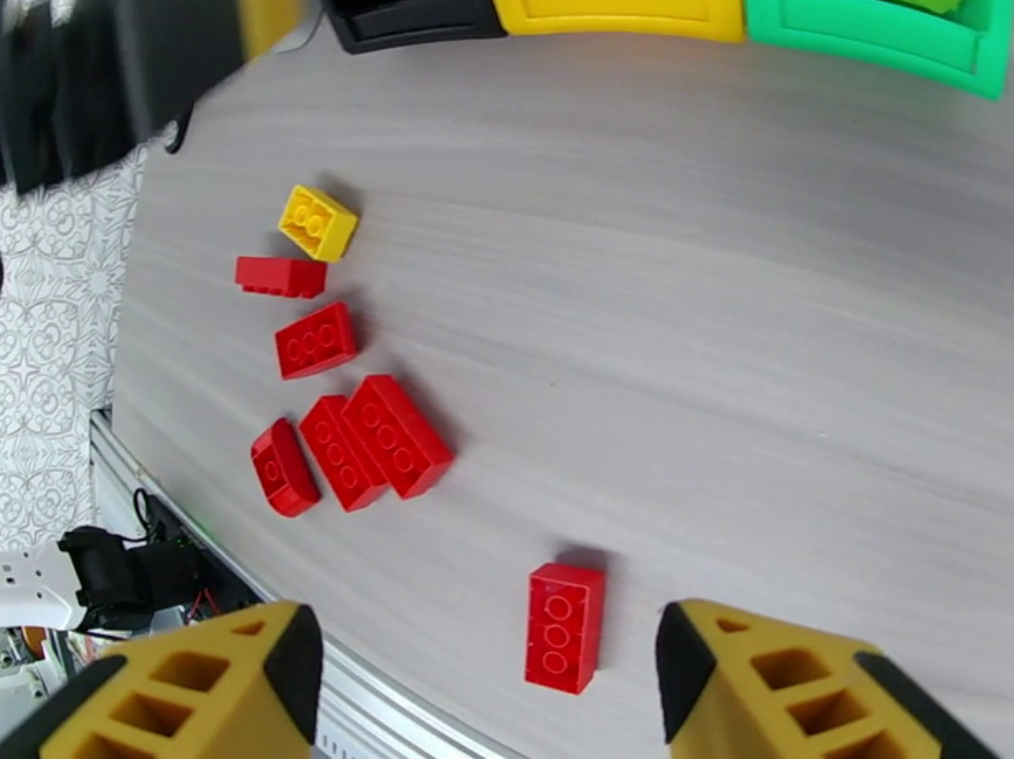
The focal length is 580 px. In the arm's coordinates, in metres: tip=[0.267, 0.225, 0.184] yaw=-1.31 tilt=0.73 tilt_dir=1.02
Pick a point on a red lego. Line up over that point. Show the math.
Red lego: at (564, 592)
Where the gripper would land: (713, 466)
Error right in the picture ≈ -0.062 m
Error up in the picture ≈ -0.061 m
Picture right, in the arm's axes = (cos(yaw), sin(yaw)) = (cos(-1.31), sin(-1.31)) = (0.258, -0.966)
Picture up, in the arm's axes = (-sin(yaw), cos(yaw)) = (0.966, 0.258)
Move = error right × picture right + error up × picture up = -0.062 × (0.258, -0.966) + (-0.061) × (0.966, 0.258) = (-0.075, 0.044) m
Target = tip + move = (0.267, 0.225) + (-0.075, 0.044) = (0.192, 0.269) m
Distance to move = √((-0.075)² + 0.044²) = 0.087 m
Lined up before moving (within 0.02 m)? 0.087 ≥ 0.02, so no
